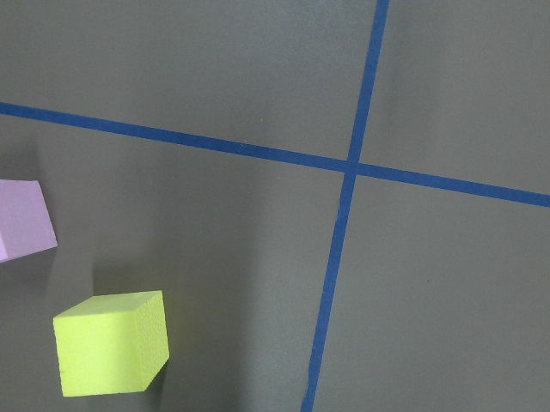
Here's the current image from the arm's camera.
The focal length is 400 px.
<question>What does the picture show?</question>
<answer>It shows a yellow-green block and a light purple block on a grey surface marked with crossing blue lines.</answer>
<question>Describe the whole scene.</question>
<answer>A plain grey surface is seen from above, with two blue lines crossing on it. A yellow-green block sits at the lower left, and a light purple block is partly cut off by the left edge. The right side of the surface is empty apart from the lines.</answer>
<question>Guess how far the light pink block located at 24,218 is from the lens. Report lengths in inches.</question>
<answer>~12.5 inches</answer>
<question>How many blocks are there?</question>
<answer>There are two blocks in view.</answer>
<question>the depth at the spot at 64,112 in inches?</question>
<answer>~13.6 inches</answer>
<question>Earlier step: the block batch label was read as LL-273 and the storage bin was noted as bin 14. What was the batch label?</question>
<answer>The batch label was LL-273.</answer>
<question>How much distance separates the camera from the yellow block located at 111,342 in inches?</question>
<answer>~11.2 inches</answer>
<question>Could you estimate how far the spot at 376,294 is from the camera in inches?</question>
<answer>~13.7 inches</answer>
